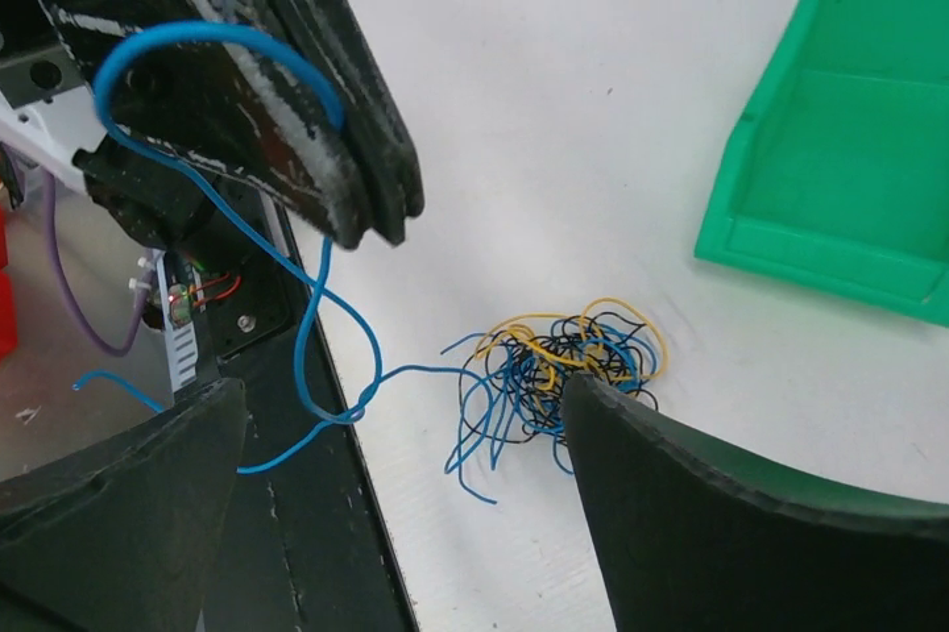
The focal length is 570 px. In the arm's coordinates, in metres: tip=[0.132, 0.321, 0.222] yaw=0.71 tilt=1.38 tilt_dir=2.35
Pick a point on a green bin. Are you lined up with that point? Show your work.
Green bin: pixel (836, 213)
Spot straight below the gripper: (534, 512)
Error right in the picture: about 0.194 m
Error up in the picture: about 0.155 m
Picture right, in the arm's axes = (cos(yaw), sin(yaw)) = (cos(0.71), sin(0.71)) = (0.758, 0.652)
Picture up, in the arm's axes = (-sin(yaw), cos(yaw)) = (-0.652, 0.758)
Move = error right * picture right + error up * picture up = 0.194 * (0.758, 0.652) + 0.155 * (-0.652, 0.758) = (0.046, 0.244) m
Target = tip + move = (0.132, 0.321) + (0.046, 0.244) = (0.178, 0.565) m
Distance to move = sqrt(0.046^2 + 0.244^2) = 0.248 m
Lined up (within 0.02 m)? 0.248 >= 0.02, so no
